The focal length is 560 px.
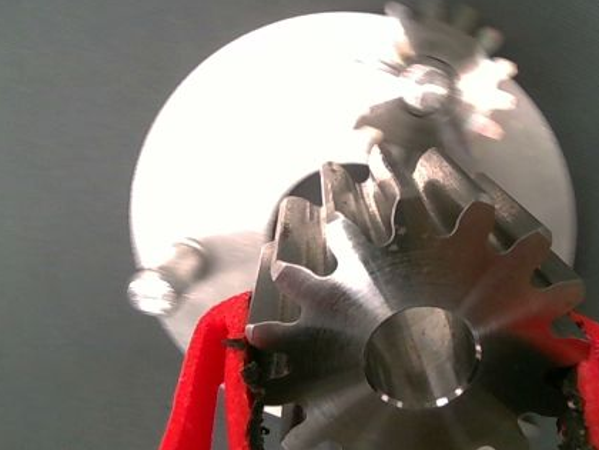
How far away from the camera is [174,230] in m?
0.186

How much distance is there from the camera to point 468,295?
0.245 ft

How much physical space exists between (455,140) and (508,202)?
5.9 cm

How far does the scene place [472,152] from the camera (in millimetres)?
163

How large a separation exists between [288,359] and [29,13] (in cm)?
15.4

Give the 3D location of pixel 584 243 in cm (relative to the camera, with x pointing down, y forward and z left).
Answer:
(0.6, 17.6, -9.3)

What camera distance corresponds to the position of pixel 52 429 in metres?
0.227

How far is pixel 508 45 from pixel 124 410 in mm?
188

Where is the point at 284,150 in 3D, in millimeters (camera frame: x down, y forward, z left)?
(-23, 172, 4)

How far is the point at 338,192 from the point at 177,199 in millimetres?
105

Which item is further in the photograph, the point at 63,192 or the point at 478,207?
the point at 63,192

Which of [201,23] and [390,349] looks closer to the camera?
[390,349]

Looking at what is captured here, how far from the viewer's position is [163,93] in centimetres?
18.2

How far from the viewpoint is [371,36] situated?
0.514ft

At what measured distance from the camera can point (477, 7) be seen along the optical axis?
158 millimetres

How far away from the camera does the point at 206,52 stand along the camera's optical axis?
17.6 cm

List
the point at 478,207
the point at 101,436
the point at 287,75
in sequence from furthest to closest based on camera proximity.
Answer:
1. the point at 101,436
2. the point at 287,75
3. the point at 478,207

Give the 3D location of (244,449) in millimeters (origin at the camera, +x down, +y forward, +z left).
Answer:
(28, 72, 7)

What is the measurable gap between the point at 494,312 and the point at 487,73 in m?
0.074

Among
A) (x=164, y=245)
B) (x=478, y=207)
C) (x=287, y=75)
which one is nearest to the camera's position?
(x=478, y=207)

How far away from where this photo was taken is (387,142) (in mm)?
136

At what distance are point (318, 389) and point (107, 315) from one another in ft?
0.481

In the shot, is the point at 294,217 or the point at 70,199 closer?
the point at 294,217
